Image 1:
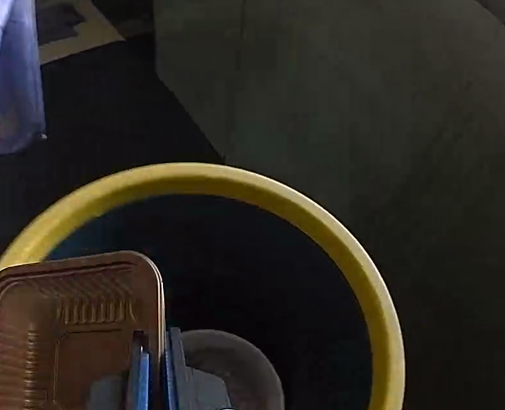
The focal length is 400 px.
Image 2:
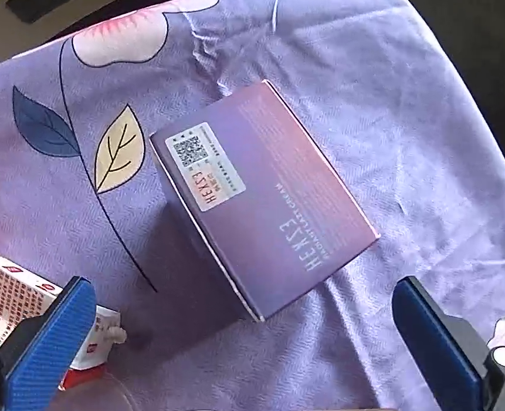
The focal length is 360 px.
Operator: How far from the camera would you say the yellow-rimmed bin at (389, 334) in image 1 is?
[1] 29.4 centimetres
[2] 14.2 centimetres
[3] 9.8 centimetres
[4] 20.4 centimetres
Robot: 4
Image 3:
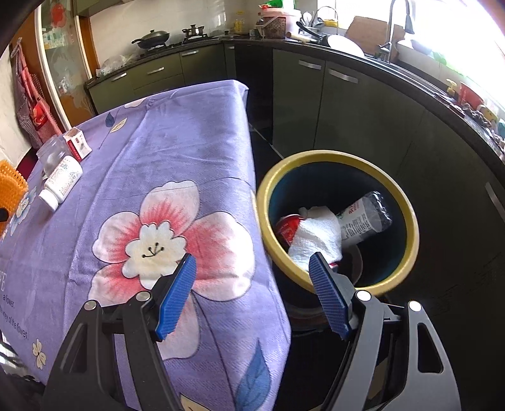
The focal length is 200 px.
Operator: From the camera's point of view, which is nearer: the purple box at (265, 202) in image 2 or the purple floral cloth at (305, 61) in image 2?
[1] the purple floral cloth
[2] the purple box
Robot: 2
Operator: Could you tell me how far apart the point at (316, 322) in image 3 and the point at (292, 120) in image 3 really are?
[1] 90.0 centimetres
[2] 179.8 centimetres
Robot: 1
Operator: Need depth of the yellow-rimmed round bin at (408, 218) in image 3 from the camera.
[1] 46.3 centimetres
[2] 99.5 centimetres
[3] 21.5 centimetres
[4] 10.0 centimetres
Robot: 3
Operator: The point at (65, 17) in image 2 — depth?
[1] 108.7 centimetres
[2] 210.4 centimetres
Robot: 1
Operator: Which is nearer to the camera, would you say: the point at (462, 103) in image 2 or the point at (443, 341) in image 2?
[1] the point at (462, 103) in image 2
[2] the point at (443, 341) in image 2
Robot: 2
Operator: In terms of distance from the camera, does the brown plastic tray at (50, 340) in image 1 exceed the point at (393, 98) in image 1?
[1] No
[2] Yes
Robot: 1
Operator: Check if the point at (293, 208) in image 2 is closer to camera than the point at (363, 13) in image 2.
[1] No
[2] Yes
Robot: 2
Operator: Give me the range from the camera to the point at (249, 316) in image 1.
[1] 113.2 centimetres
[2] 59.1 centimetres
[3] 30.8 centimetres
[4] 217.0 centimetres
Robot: 3
